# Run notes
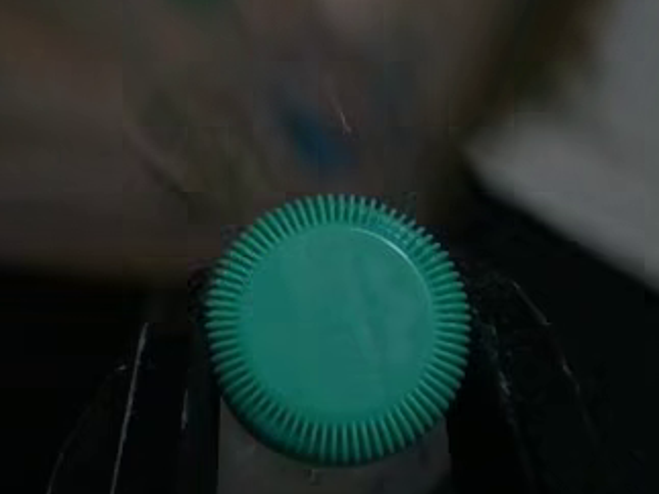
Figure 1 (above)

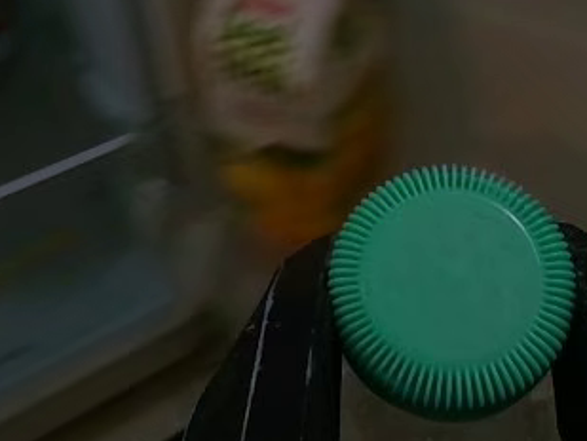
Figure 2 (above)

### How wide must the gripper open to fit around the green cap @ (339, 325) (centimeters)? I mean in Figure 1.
Approx. 2.8 cm

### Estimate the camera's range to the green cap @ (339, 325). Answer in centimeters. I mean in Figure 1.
Approx. 8.6 cm

